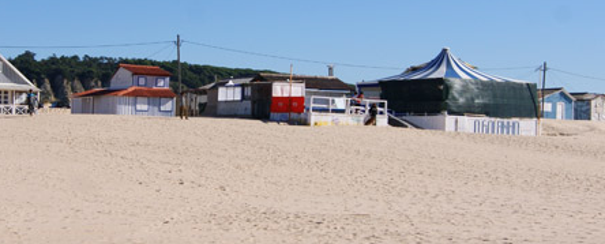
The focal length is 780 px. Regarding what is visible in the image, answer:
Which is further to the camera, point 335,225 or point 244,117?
point 244,117

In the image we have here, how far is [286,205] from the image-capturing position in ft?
42.5

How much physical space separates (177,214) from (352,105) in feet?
68.9

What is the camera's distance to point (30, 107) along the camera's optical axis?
3002 cm

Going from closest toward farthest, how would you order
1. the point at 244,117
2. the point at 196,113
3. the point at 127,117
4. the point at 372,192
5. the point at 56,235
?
1. the point at 56,235
2. the point at 372,192
3. the point at 127,117
4. the point at 244,117
5. the point at 196,113

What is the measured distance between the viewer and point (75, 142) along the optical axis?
20.1 m

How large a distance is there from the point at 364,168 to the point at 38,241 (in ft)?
33.8

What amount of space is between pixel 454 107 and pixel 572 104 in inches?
1284

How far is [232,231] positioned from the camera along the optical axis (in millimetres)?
10133

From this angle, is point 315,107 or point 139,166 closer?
point 139,166

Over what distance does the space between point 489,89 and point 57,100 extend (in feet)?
155

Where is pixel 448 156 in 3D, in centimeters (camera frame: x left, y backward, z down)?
(-385, -2143, 89)

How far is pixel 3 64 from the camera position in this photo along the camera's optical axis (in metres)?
38.7

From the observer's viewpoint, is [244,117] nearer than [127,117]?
No

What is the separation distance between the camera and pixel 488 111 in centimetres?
3403

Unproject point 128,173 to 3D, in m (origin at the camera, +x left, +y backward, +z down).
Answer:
(3.47, -15.45, 1.04)

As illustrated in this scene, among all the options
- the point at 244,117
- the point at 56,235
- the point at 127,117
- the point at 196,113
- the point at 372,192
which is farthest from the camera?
the point at 196,113

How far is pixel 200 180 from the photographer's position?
49.9 ft

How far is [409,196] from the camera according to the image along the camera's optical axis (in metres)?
14.3

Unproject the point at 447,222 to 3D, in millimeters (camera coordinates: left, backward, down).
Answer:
(-2020, -11401, 1414)

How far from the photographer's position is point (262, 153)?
19756 millimetres

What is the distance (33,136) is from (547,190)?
1302 cm

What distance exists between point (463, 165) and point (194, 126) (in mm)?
9858
